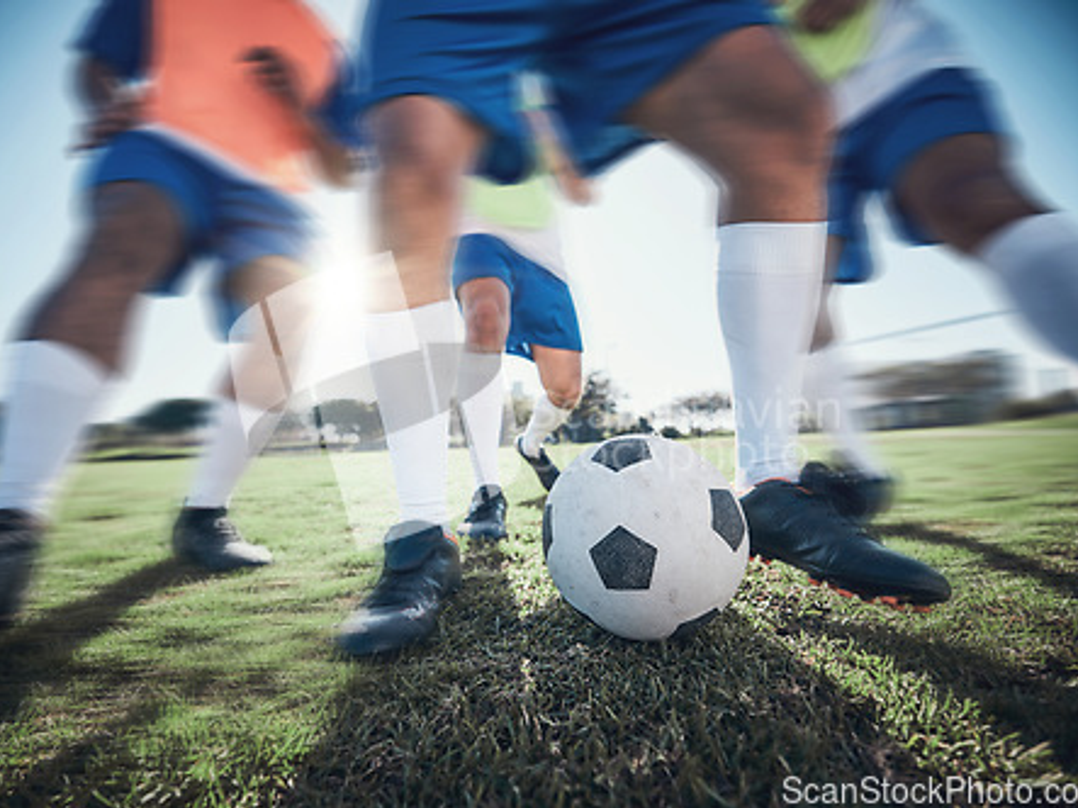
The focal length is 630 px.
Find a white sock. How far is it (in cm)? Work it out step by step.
Location: (767, 337)
Edges: (760, 480), (772, 225)
Size in pixels = √((772 − 760)² + (480 − 225)²) = 255 px
True size ≈ 32.5 cm
Distance from the camera = focal length × true size ÷ size in pixels = 630 × 32.5 ÷ 255 = 80.3 cm
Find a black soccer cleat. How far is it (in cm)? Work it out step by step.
Location: (833, 548)
Edges: (743, 500), (945, 599)
Size in pixels = √((945 − 743)² + (599 − 500)²) = 225 px
True size ≈ 26.0 cm
Distance from the camera = focal length × true size ÷ size in pixels = 630 × 26.0 ÷ 225 = 72.8 cm
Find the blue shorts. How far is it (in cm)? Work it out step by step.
Location: (208, 212)
Edges: (110, 144), (300, 261)
Size in pixels = √((300 − 110)² + (261 − 144)²) = 223 px
True size ≈ 37.9 cm
Distance from the camera = focal length × true size ÷ size in pixels = 630 × 37.9 ÷ 223 = 107.1 cm
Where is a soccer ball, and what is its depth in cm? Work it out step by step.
Location: (643, 536)
Edges: (565, 470), (723, 604)
Size in pixels = √((723 − 565)² + (604 − 470)²) = 207 px
True size ≈ 22.5 cm
Distance from the camera = focal length × true size ÷ size in pixels = 630 × 22.5 ÷ 207 = 68.5 cm
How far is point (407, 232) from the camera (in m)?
0.792
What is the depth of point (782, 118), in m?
0.727
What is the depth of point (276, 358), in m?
1.203
